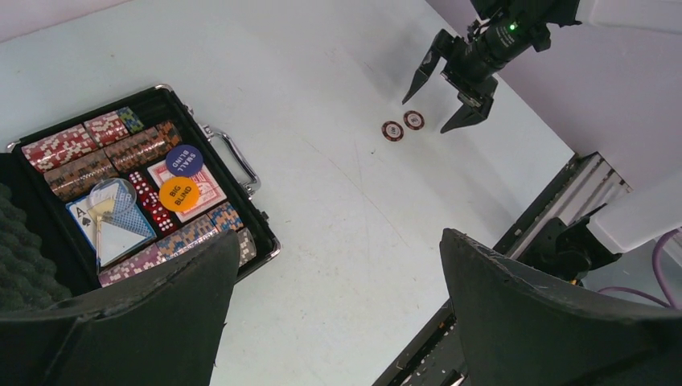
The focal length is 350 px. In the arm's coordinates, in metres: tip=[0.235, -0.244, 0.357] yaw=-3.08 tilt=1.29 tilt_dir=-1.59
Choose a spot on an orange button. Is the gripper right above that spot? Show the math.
Orange button: pixel (178, 192)
Where the gripper would land: (279, 305)
Error right in the picture ~ -0.142 m
Error up in the picture ~ 0.137 m
Picture right, in the arm's axes = (cos(yaw), sin(yaw)) = (cos(-3.08), sin(-3.08)) = (-0.998, -0.062)
Picture up, in the arm's axes = (-sin(yaw), cos(yaw)) = (0.062, -0.998)
Move = error right * picture right + error up * picture up = -0.142 * (-0.998, -0.062) + 0.137 * (0.062, -0.998) = (0.150, -0.128) m
New position = tip + move = (0.235, -0.244) + (0.150, -0.128) = (0.385, -0.372) m
Distance to move = sqrt(0.150**2 + (-0.128)**2) = 0.197 m
Lined up (within 0.02 m)? 0.197 >= 0.02, so no
